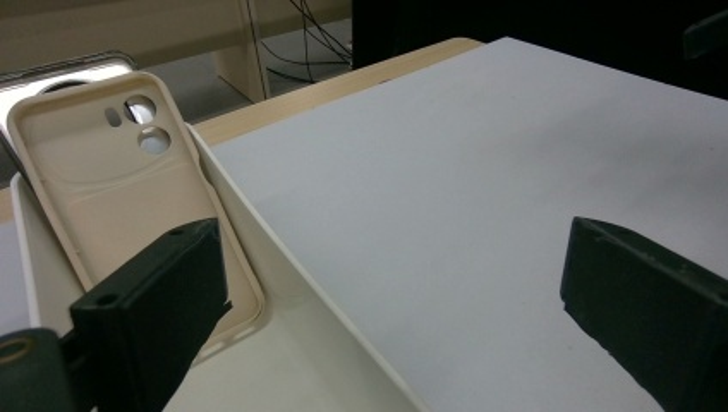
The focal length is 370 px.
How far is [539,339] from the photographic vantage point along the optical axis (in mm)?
236

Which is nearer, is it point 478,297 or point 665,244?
point 478,297

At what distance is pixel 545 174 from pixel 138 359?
373 millimetres

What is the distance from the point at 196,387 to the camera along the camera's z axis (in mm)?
212

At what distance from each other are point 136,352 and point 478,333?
217 millimetres

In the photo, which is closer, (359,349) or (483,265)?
(359,349)

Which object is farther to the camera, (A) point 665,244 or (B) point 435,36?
(B) point 435,36

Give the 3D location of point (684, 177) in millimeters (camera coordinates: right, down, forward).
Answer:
(308, -28, 355)

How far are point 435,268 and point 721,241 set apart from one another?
0.777 ft

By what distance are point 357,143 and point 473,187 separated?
0.431ft

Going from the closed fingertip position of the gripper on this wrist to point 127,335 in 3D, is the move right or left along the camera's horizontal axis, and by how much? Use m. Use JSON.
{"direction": "left", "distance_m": 0.048}

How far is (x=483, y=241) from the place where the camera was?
0.298 m

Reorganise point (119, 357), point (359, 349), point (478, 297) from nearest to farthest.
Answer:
point (119, 357)
point (359, 349)
point (478, 297)

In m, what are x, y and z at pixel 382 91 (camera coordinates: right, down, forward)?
(0.024, -0.150, 0.489)

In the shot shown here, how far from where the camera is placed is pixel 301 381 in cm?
21.6

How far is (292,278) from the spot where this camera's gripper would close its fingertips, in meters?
0.073

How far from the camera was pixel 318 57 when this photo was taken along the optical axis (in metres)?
2.216

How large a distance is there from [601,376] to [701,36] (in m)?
0.266

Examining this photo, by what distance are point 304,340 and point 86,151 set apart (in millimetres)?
169

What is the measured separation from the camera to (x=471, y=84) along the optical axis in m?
0.503

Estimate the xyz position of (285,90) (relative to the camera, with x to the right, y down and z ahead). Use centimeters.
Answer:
(-40.8, -61.0, 195.2)

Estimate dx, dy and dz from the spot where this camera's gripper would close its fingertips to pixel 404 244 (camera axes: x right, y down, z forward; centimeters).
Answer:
(2.3, 2.3, 18.2)

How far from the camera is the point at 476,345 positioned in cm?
23.3

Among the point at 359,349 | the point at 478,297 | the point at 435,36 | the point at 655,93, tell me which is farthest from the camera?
the point at 435,36

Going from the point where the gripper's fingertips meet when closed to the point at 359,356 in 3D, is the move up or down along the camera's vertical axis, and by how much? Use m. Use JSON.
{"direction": "down", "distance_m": 0.049}

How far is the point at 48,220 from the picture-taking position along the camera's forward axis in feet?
0.712

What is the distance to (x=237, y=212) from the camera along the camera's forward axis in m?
0.207
